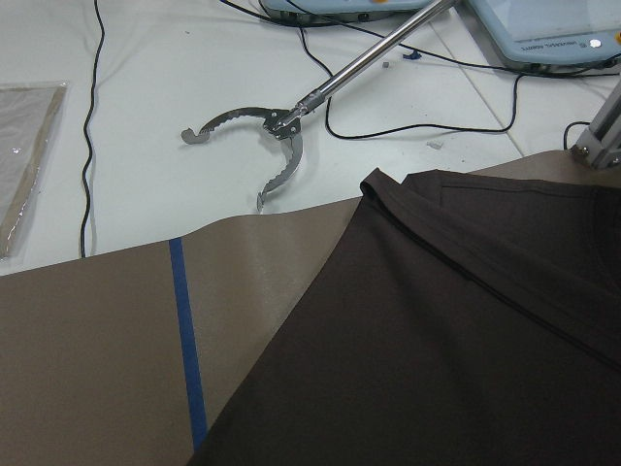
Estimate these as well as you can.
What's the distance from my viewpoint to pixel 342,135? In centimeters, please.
57.9
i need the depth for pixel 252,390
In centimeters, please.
30.0
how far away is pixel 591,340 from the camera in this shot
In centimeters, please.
32.1
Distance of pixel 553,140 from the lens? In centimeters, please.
57.0
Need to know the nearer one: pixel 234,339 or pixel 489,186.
pixel 234,339
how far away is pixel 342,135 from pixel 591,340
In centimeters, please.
36.5
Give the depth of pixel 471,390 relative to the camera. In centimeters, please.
30.3
